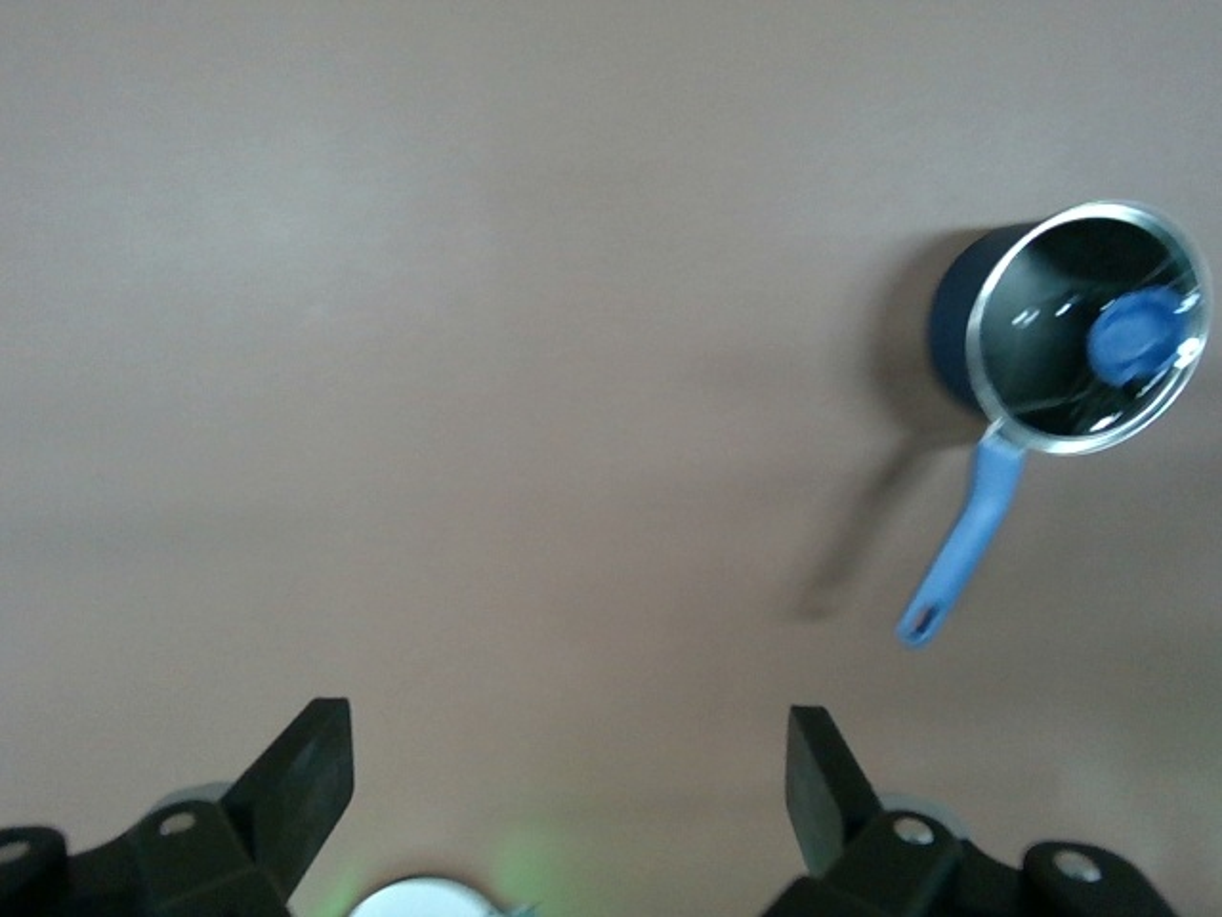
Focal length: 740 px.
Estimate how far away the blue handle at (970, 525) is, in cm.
55.3
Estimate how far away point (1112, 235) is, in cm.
51.8
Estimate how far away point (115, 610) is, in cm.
61.6
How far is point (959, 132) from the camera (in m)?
0.561
